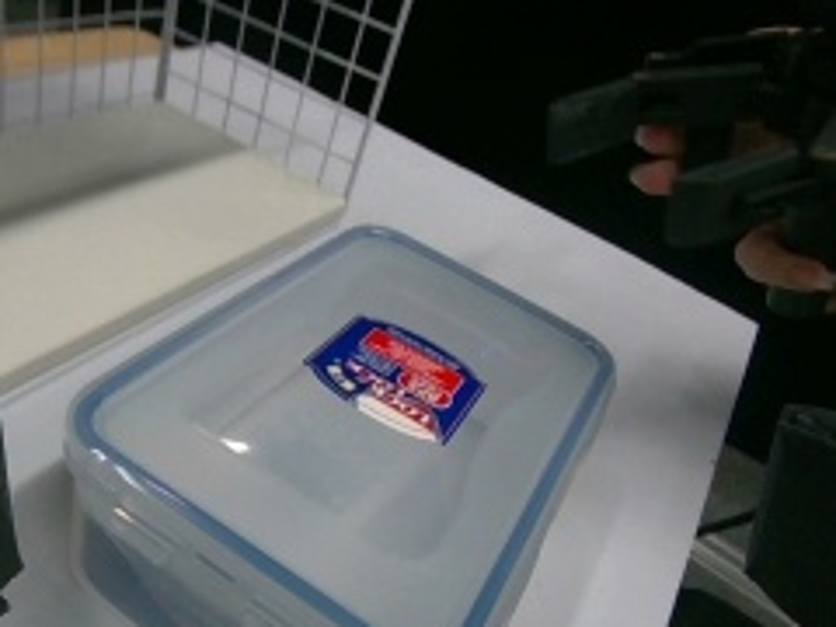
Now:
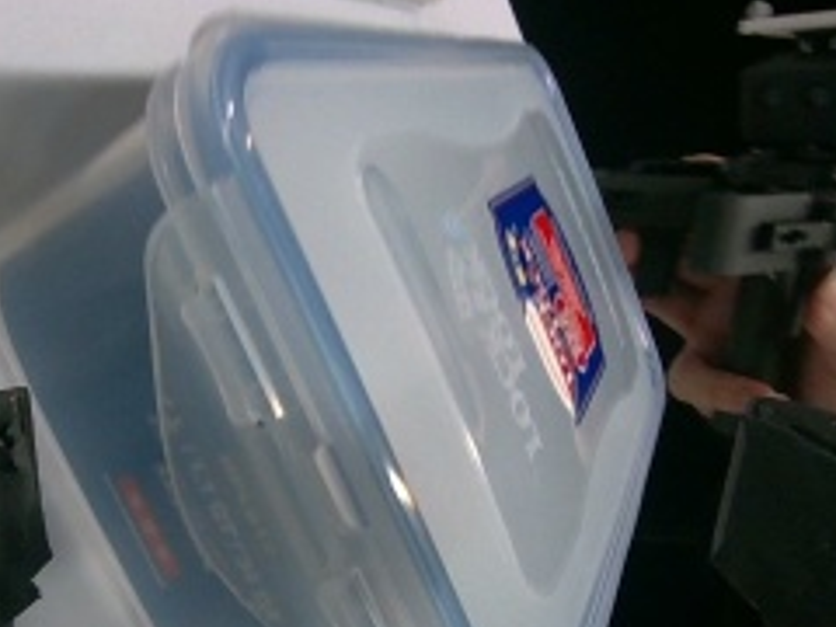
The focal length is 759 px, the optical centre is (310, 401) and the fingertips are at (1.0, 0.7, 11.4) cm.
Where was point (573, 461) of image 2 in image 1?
[438, 470]
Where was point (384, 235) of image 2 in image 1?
[215, 431]
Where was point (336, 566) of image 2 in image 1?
[241, 606]
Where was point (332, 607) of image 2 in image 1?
out of view
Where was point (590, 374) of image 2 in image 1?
[459, 404]
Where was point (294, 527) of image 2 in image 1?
[221, 596]
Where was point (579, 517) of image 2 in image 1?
[461, 498]
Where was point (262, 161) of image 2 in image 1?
[115, 447]
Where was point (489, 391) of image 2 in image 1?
[327, 466]
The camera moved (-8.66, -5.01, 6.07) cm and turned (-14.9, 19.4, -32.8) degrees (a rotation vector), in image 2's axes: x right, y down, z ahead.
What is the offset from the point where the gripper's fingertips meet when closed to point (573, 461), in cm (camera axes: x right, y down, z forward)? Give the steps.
In image 1: (438, 470)
Lens distortion: small
Without the rotation = (438, 470) rotated by (14.9, -19.4, 32.8) degrees = (189, 266)
Disparity in x = 189 - 573 = -384 px
Pixels from centre = 189 - 310 = -121 px
Depth = (focal length × move right - pixels from centre × move ahead) / disparity = (759 × (-8.66) - (-121) × 6.07) / (-384) = (-6572.94 - (-734.47)) / (-384) = -5838.47 / (-384) = 15.2 cm
Right of the camera = (x - centre x) × depth / focal length = (573 - 310) × 15.2 / 759 = 5.3 cm
Down from the camera = (y - centre y) × depth / focal length = (461 - 401) × 15.2 / 759 = 1.2 cm
Offset = (right, down, depth) - fingertips = (5.3, 1.2, 15.2) - (1.0, 0.7, 11.4) = (4.3, 0.5, 3.8) cm
Between the fingers? no
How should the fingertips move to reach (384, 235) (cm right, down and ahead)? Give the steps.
In image 1: (215, 431)
Lens distortion: small
Without the rotation = (215, 431) rotated by (14.9, -19.4, 32.8) degrees = (-4, 87)
Disparity in x = -4 - 384 = -388 px
Pixels from centre = -4 - 310 = -314 px
Depth = (focal length × move right - pixels from centre × move ahead) / disparity = (759 × (-8.66) - (-314) × 6.07) / (-388) = (-6572.94 - (-1905.98)) / (-388) = -4666.96 / (-388) = 12.0 cm
Right of the camera = (x - centre x) × depth / focal length = (384 - 310) × 12.0 / 759 = 1.2 cm
Down from the camera = (y - centre y) × depth / focal length = (235 - 401) × 12.0 / 759 = -2.6 cm
Offset = (right, down, depth) - fingertips = (1.2, -2.6, 12.0) - (1.0, 0.7, 11.4) = (0.2, -3.3, 0.6) cm
Between the fingers? no
